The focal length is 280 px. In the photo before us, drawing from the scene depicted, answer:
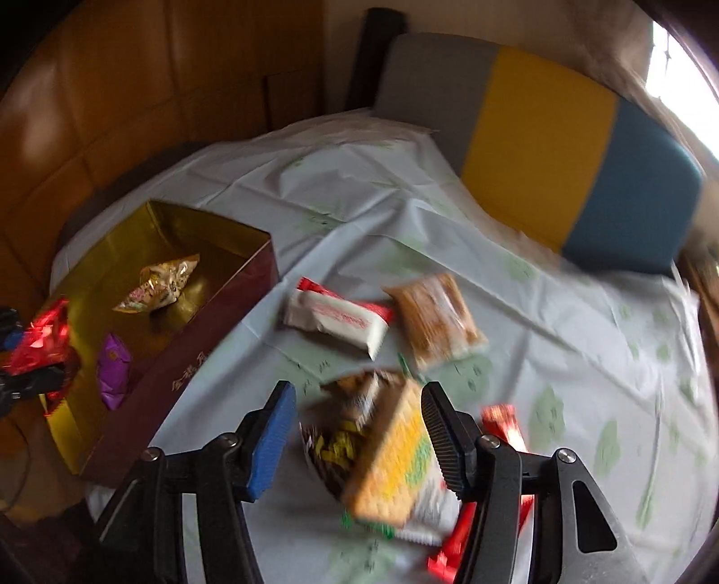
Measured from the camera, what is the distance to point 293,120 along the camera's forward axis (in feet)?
3.516

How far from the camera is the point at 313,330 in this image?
0.767 ft

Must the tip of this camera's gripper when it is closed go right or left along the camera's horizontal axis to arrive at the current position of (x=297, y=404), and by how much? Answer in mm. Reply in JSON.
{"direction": "left", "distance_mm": 46}

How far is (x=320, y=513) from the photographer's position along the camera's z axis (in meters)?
0.150

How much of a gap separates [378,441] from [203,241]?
311 millimetres

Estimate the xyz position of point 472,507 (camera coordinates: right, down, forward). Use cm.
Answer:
(7.9, 13.5, 14.5)

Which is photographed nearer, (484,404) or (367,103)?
(484,404)

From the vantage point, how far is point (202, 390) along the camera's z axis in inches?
7.84

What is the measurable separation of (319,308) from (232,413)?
0.112 meters

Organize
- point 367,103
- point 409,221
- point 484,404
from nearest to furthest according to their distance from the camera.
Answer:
1. point 484,404
2. point 409,221
3. point 367,103

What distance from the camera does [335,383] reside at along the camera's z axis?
17.9 cm

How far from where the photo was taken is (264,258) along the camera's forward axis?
0.746 ft

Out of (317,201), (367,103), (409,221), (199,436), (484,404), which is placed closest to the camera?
(199,436)

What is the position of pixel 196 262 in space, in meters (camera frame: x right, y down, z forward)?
(-0.176, -0.056, 0.262)

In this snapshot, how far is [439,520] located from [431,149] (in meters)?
0.760

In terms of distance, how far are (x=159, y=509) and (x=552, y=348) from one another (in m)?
0.315

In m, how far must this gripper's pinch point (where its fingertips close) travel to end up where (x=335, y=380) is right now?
0.053

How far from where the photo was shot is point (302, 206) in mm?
344

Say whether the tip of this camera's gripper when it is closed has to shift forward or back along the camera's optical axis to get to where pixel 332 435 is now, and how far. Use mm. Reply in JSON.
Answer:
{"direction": "forward", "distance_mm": 23}

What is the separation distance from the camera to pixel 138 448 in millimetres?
149

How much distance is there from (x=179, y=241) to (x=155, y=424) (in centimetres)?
25.0

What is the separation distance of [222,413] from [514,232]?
2.542 ft

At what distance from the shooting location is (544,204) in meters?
0.613

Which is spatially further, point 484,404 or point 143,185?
point 143,185

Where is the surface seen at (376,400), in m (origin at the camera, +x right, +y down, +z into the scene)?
(0.011, 0.053, 0.163)

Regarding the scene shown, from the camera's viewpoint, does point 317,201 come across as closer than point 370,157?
Yes

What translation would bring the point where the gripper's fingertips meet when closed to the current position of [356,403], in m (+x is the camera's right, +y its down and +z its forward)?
(-0.002, 0.018, 0.034)
